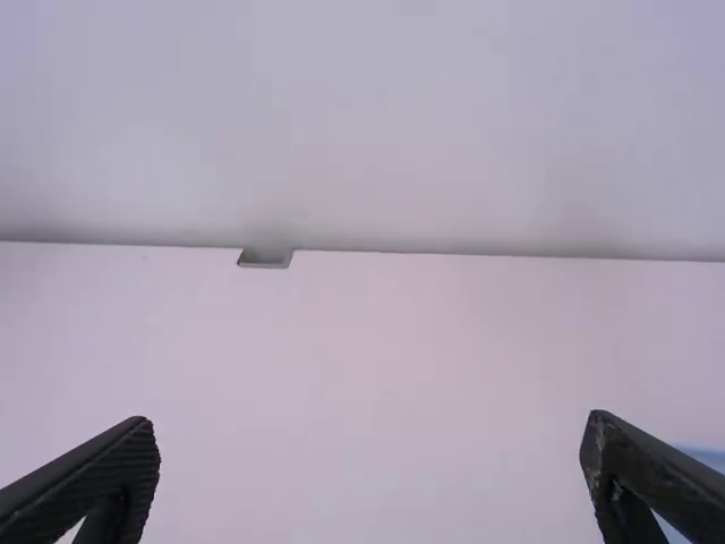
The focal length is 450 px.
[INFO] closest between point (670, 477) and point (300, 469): Point (670, 477).
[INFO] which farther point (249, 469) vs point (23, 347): Point (23, 347).
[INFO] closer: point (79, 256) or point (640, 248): Point (640, 248).
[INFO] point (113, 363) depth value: 43.8 cm.
